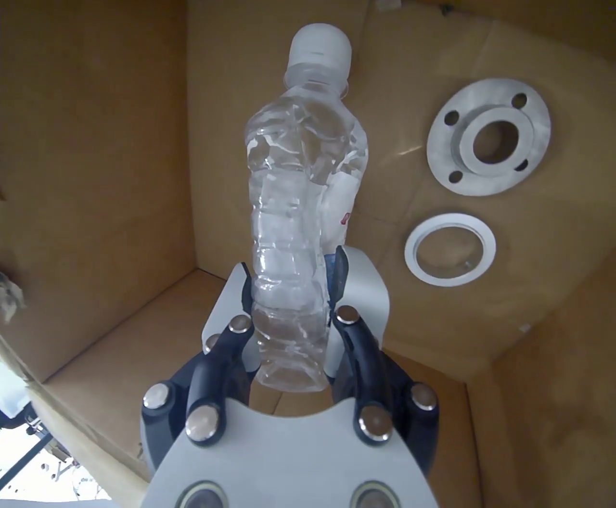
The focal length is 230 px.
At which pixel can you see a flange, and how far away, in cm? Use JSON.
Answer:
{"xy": [481, 183], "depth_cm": 12.2}

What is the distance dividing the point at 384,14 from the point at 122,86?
0.470ft

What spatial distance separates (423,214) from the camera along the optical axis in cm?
14.6

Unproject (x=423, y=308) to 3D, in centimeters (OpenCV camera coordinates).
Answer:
(9.7, 4.2, 17.9)

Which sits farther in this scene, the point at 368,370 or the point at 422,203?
the point at 422,203

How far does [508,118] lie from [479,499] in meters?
0.26

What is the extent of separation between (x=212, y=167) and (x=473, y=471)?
0.32 meters

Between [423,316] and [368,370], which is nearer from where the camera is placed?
[368,370]

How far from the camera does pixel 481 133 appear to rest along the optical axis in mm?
114

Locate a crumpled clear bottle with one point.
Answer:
[299,192]

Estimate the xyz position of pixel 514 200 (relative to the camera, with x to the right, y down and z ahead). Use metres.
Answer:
(0.121, -0.031, 0.123)

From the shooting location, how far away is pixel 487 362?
0.594 ft

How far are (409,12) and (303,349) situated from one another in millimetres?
172

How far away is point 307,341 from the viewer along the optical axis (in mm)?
106

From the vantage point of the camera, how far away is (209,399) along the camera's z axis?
0.204 feet

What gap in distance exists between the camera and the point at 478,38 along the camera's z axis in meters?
0.10

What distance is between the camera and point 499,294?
151mm

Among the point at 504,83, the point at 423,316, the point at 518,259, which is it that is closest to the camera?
the point at 504,83

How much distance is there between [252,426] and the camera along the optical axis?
5.7 centimetres
